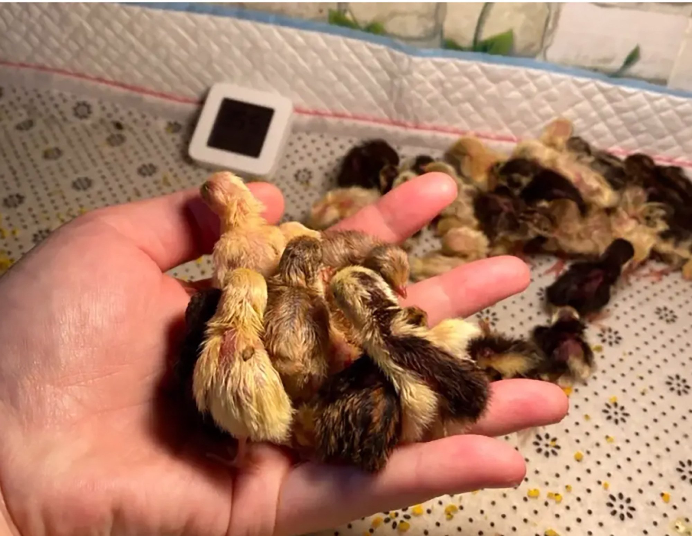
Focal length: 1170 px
Please work out how wide the black display screen located at (241, 127) is. Roughly is fine. Reply in plain English. -> I'd estimate 28 mm.
Of the fluffy chick located at (241, 366) and the black display screen located at (241, 127), which has the smaller depth? Reply in plain English. -> The fluffy chick is nearer.
wondering how long the dark brown chick located at (410, 356) is
Roughly is fine. Reply in plain English. -> It's about 57 mm long.
How long would a straight line from the black display screen located at (241, 127) to the dark brown chick located at (410, 356) be? Roughly is fine. Reply in plain English. -> I get 229 mm.
What would a ruler say the fluffy chick located at (241, 366) is, lengthwise? Roughly is fine. Reply in plain English. -> close to 55 mm
